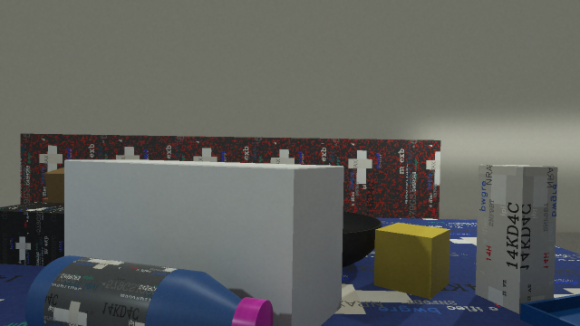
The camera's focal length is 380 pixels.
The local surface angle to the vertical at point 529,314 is 0 degrees.
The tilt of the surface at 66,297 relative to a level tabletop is 65 degrees.
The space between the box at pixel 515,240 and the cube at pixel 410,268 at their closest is 0.027 m.
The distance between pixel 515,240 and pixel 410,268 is 0.087 m.
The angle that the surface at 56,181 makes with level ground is 80 degrees.
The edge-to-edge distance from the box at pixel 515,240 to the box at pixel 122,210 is 0.129 m.
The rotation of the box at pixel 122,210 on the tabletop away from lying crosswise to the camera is 30 degrees.
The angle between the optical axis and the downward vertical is 89 degrees.
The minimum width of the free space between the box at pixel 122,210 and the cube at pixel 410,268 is 0.068 m.
